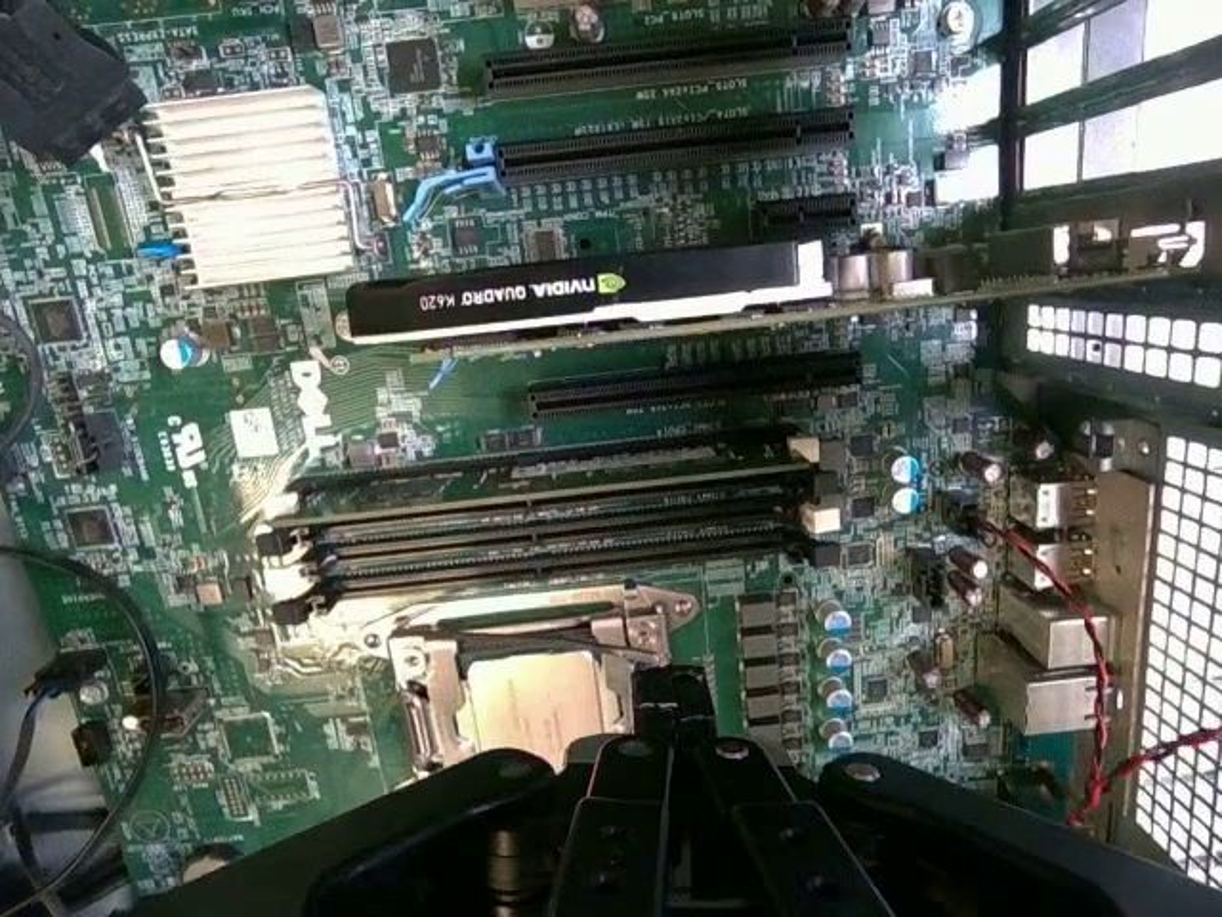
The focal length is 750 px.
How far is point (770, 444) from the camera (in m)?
0.199
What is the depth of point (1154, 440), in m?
0.181
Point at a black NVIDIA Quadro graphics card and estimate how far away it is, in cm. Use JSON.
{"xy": [655, 287], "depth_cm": 13.3}
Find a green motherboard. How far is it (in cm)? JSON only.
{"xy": [291, 734], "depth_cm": 23.4}
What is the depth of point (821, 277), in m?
0.137
